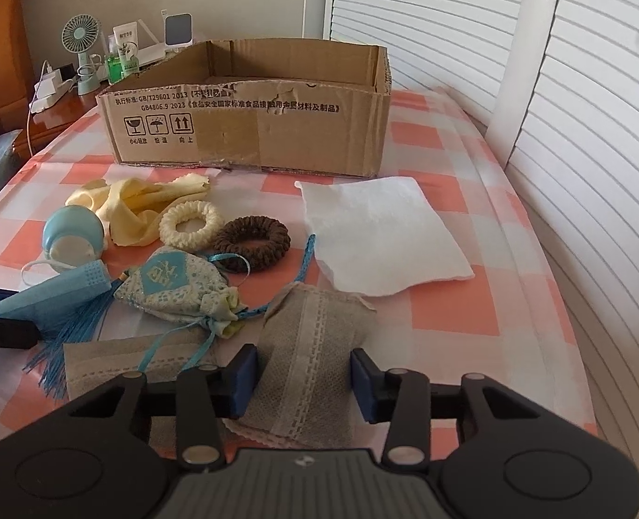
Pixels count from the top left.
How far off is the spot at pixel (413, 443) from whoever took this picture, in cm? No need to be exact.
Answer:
It's 6 cm away.
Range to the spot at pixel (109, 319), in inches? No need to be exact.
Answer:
I'd say 7 in.
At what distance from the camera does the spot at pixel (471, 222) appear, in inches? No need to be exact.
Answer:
Maybe 10 in.
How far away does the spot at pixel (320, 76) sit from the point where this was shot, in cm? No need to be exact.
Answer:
Around 44 cm.
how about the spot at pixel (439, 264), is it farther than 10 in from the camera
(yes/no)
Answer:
no
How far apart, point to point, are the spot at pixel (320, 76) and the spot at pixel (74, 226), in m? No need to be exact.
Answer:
About 0.39 m apart.
